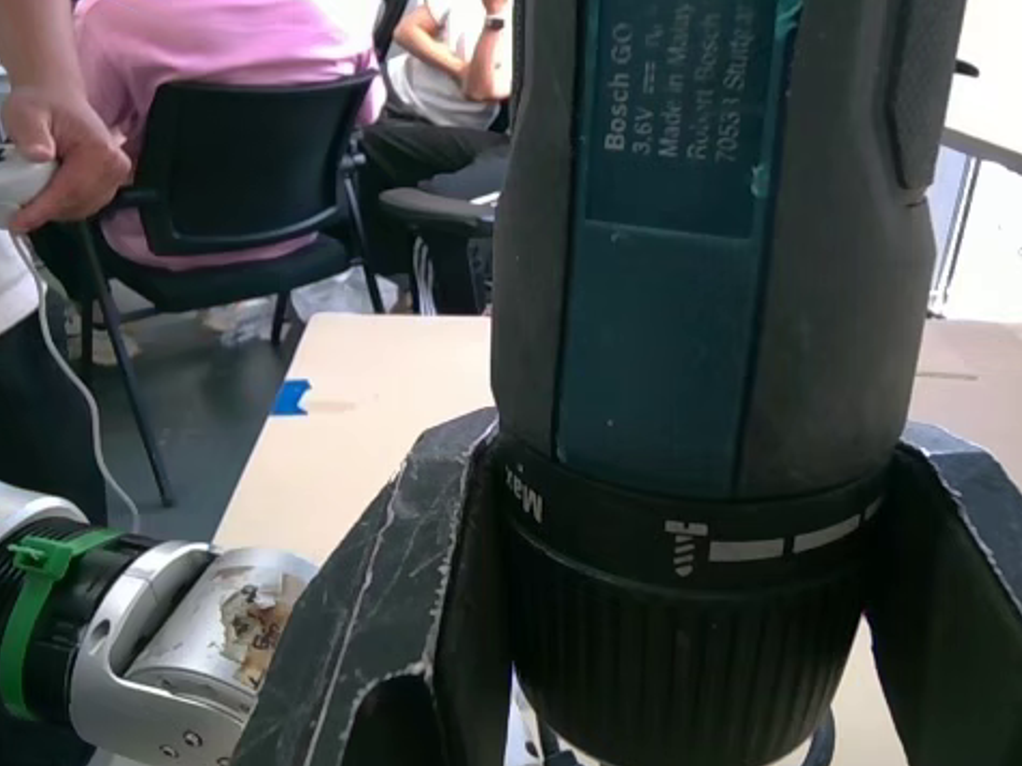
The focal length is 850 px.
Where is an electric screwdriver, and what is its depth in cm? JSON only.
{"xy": [713, 235], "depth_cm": 6.2}
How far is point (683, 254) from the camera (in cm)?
6.2
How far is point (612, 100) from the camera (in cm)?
6.1
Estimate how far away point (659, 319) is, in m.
0.064
